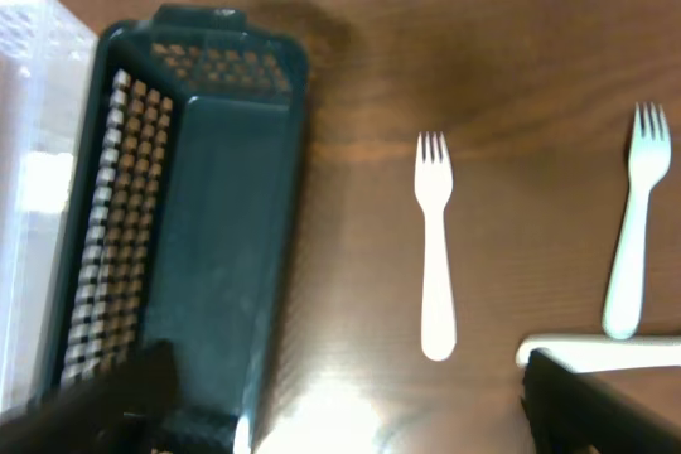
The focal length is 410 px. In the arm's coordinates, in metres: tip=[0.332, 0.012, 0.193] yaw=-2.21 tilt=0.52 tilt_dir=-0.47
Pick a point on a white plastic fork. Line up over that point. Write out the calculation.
White plastic fork: at (648, 157)
Going straight down, the gripper lands at: (375, 296)
Error right in the picture ≈ 0.185 m
Error up in the picture ≈ 0.095 m
Picture right, in the arm's axes = (cos(yaw), sin(yaw)) = (cos(-2.21), sin(-2.21)) = (-0.597, -0.803)
Picture up, in the arm's axes = (-sin(yaw), cos(yaw)) = (0.803, -0.597)
Move = error right · picture right + error up · picture up = 0.185 · (-0.597, -0.803) + 0.095 · (0.803, -0.597) = (-0.034, -0.205) m
New position = tip + move = (0.332, 0.012) + (-0.034, -0.205) = (0.298, -0.193) m
Length of the move = √((-0.034)² + (-0.205)²) = 0.208 m
Lined up before the move (within 0.02 m)? 0.208 ≥ 0.02, so no
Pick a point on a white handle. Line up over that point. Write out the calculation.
White handle: at (439, 329)
Going straight down, the gripper lands at: (375, 296)
Error right in the picture ≈ 0.046 m
Error up in the picture ≈ -0.023 m
Picture right, in the arm's axes = (cos(yaw), sin(yaw)) = (cos(-2.21), sin(-2.21)) = (-0.597, -0.803)
Picture up, in the arm's axes = (-sin(yaw), cos(yaw)) = (0.803, -0.597)
Move = error right · picture right + error up · picture up = 0.046 · (-0.597, -0.803) + (-0.023) · (0.803, -0.597) = (-0.046, -0.023) m
New position = tip + move = (0.332, 0.012) + (-0.046, -0.023) = (0.286, -0.011) m
Length of the move = √((-0.046)² + (-0.023)²) = 0.051 m
Lined up before the move (within 0.02 m)? 0.051 ≥ 0.02, so no
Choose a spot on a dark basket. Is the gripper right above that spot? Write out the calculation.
Dark basket: at (172, 259)
Going straight down, the gripper lands at: (375, 296)
Error right in the picture ≈ -0.154 m
Error up in the picture ≈ 0.026 m
Picture right, in the arm's axes = (cos(yaw), sin(yaw)) = (cos(-2.21), sin(-2.21)) = (-0.597, -0.803)
Picture up, in the arm's axes = (-sin(yaw), cos(yaw)) = (0.803, -0.597)
Move = error right · picture right + error up · picture up = -0.154 · (-0.597, -0.803) + 0.026 · (0.803, -0.597) = (0.113, 0.108) m
New position = tip + move = (0.332, 0.012) + (0.113, 0.108) = (0.445, 0.120) m
Length of the move = √(0.113² + 0.108²) = 0.156 m
Lined up (within 0.02 m)? 0.156 ≥ 0.02, so no
